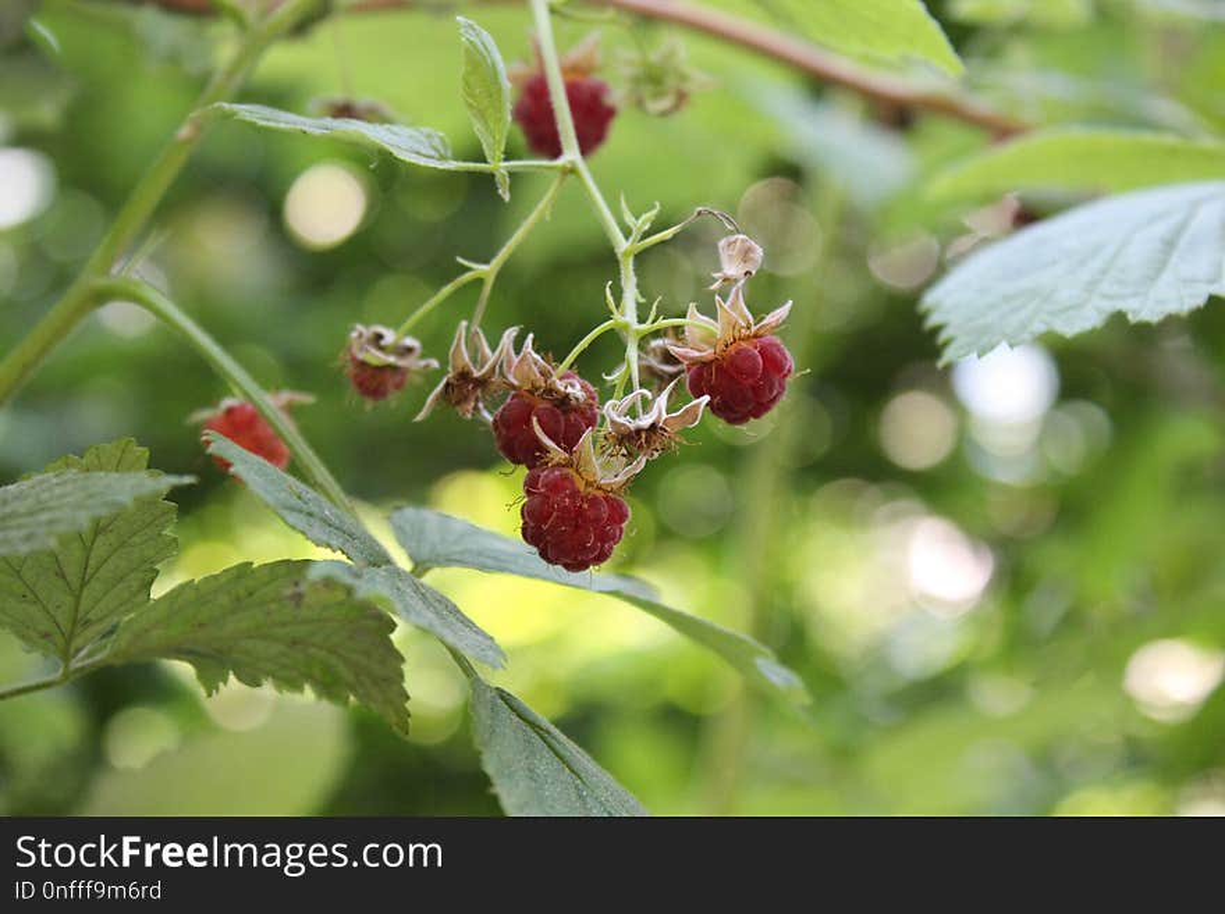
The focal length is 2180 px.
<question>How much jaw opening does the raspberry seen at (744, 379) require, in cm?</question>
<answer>Around 1.4 cm</answer>
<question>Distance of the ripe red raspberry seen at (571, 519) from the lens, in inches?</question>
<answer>Around 11.1 in</answer>
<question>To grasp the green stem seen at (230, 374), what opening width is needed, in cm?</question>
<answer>Around 0.3 cm</answer>
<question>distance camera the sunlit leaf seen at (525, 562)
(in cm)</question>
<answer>Around 31.3 cm</answer>
